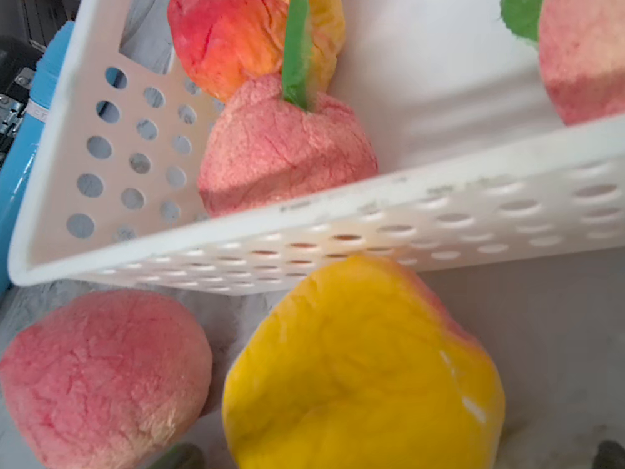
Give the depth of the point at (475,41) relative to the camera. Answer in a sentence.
The estimated depth of the point at (475,41) from the camera is 6.1 in.
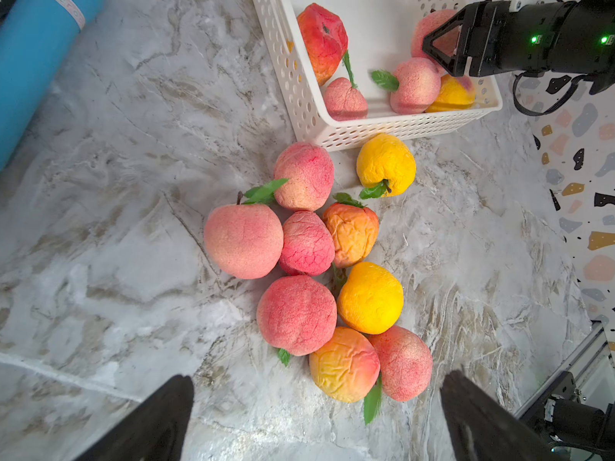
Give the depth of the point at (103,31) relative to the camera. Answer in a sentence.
The estimated depth of the point at (103,31) from the camera is 10.3 in.
